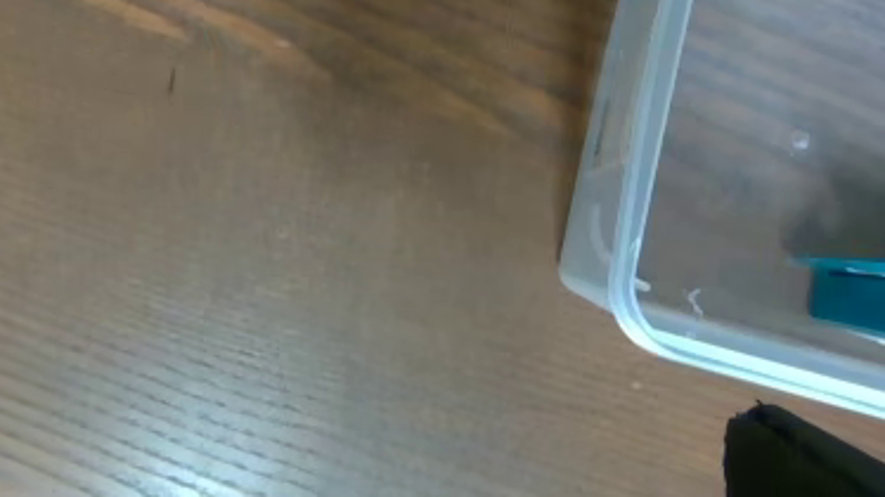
(1) Is the container near (853, 110) left or right of the robot hand?
Solution: right
(2) How far away from the viewer does the container near (853, 110) sit? (in inches) No need to be exact.
Solution: 12
